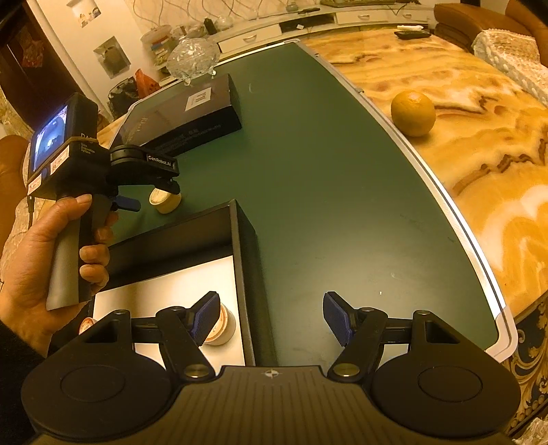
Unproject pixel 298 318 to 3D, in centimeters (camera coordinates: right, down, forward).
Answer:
(2.3, 7.2, 21.3)

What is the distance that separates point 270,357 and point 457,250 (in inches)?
7.68

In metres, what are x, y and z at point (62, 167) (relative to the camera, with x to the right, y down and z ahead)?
(-0.163, -0.053, 0.144)

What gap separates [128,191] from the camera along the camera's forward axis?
39.3cm

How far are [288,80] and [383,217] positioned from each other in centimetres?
37.1

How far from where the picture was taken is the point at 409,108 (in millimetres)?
260

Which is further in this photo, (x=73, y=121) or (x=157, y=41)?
(x=157, y=41)

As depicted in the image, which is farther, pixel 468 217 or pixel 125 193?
pixel 125 193

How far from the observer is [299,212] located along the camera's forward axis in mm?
271

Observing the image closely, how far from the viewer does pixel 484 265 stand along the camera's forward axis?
0.177 meters

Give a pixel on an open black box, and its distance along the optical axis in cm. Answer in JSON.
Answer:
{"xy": [245, 246], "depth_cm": 21.1}

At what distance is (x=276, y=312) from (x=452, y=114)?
0.405 m

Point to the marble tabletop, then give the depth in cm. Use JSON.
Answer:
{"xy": [480, 154], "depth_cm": 25.5}

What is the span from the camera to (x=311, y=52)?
1.683 feet

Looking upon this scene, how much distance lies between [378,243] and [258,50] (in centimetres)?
70.1

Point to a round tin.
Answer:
(224, 325)

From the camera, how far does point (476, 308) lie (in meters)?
0.165

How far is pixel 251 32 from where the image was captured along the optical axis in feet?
4.652

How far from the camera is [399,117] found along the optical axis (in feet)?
0.918

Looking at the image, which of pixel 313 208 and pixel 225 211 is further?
pixel 313 208

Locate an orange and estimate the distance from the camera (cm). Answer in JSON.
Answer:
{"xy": [413, 113], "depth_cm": 26.0}
